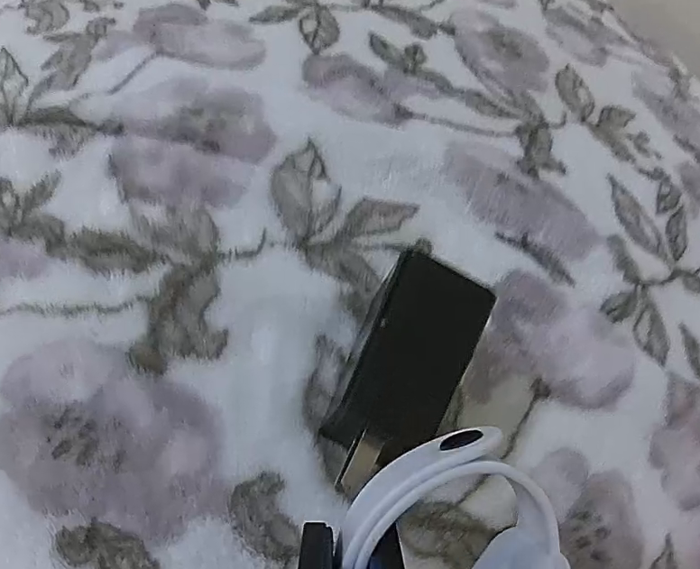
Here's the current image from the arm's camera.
extra camera distance pixel (535,385) compared to pixel (485,309) ... 37 millimetres
pixel (614,455) compared to pixel (349,139), nearer ... pixel (614,455)
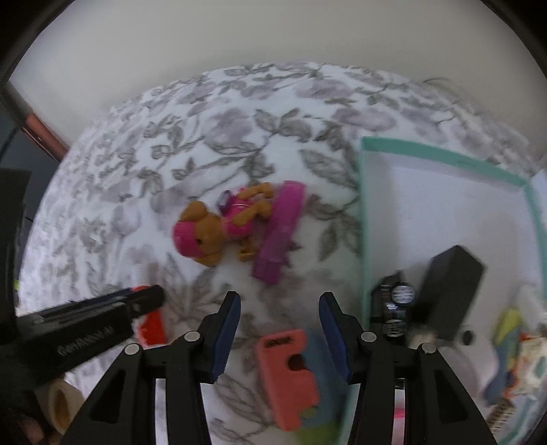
extra camera distance pixel (231,128) compared to pixel (223,381) ... 83 millimetres
pixel (257,364) compared to pixel (229,73), nearer ... pixel (257,364)
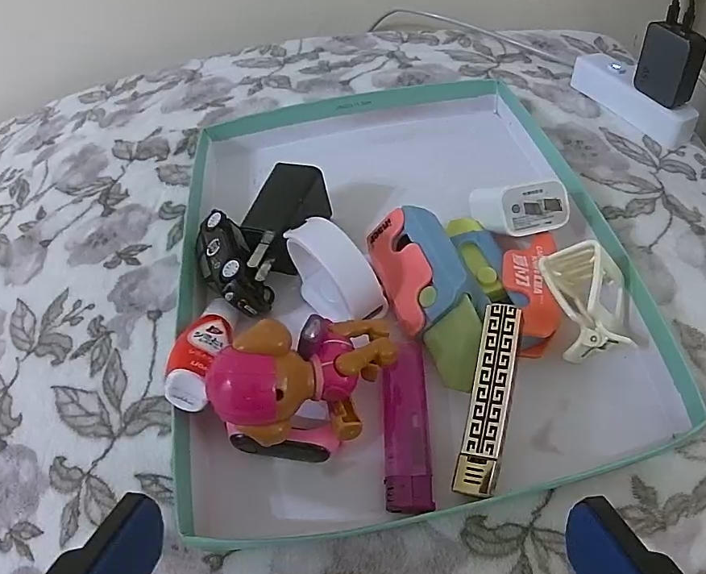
extra camera distance pixel (468,95) compared to pixel (392,520) ... 168 millimetres
pixel (485,328) compared to pixel (54,377), nearer ... pixel (485,328)
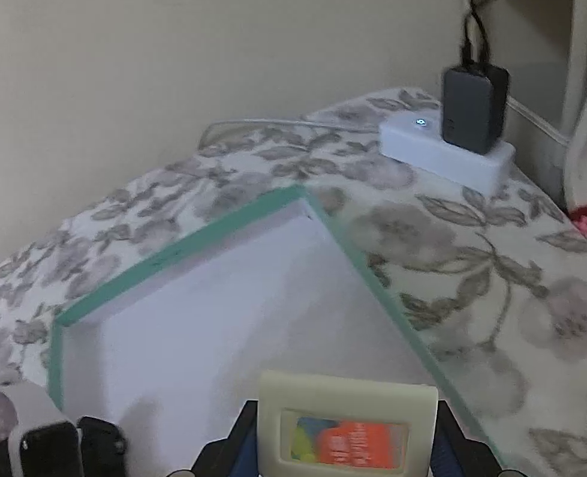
extra camera distance pixel (35,190) compared to pixel (468,323) ... 236 millimetres
pixel (250,263) compared to pixel (395,360), nearer ... pixel (395,360)
